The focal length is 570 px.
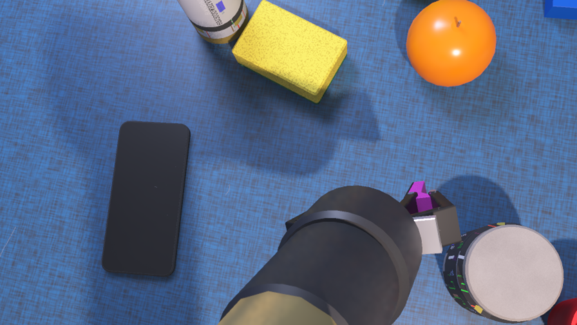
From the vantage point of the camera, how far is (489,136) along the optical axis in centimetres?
57.1

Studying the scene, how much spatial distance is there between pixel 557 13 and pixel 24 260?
1.995ft

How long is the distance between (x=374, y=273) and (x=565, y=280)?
0.349 metres

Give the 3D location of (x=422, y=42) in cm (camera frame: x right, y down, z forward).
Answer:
(12.5, -11.2, 52.9)

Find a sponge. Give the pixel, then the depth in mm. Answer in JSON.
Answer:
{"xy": [290, 51], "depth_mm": 571}

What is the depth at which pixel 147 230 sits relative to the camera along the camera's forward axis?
582mm

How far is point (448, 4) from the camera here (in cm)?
52.8

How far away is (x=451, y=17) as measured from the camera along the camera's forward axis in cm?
51.9

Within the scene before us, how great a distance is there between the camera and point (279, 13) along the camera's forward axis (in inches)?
22.86

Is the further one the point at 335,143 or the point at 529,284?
the point at 335,143

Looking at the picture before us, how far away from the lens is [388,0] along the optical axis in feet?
2.000

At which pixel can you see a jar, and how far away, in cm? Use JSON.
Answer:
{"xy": [503, 273], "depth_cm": 45.2}

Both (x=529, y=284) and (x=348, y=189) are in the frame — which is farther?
(x=529, y=284)

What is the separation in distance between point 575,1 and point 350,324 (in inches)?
18.66

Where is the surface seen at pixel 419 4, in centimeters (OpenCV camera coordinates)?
(14.0, -16.9, 60.5)

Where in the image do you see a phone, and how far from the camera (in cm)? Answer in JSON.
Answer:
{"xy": [146, 198], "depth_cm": 58.8}

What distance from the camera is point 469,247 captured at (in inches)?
18.25

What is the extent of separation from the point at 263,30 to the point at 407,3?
16.0cm

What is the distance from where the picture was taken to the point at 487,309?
449mm

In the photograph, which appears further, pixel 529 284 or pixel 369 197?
pixel 529 284
